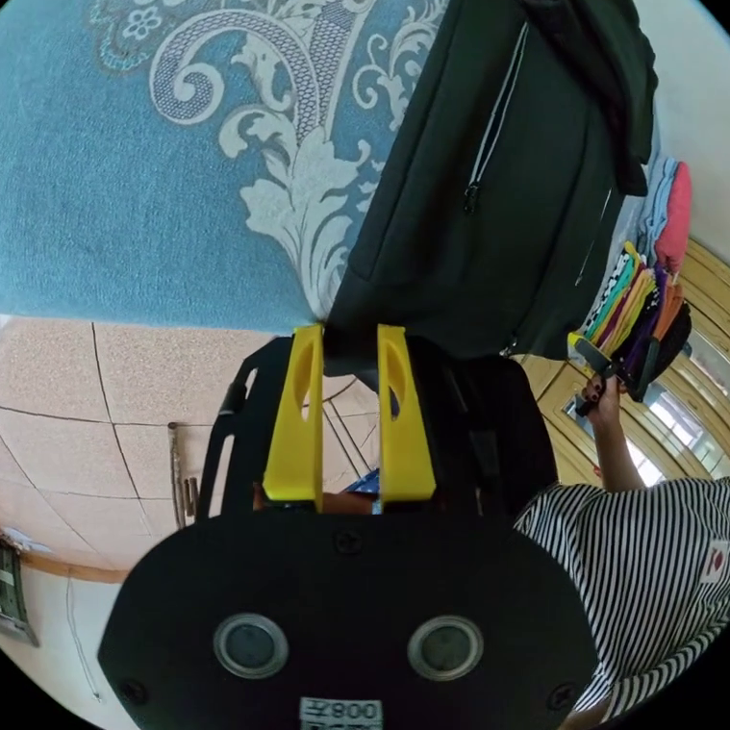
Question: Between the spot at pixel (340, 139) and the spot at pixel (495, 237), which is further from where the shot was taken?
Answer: The spot at pixel (495, 237)

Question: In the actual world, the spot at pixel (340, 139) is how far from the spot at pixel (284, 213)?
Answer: 5.4 cm

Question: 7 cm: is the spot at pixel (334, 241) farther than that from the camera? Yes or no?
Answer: Yes

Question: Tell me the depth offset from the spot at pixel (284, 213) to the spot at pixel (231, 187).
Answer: -2.3 cm

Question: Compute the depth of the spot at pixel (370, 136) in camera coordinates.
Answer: 12.2 cm

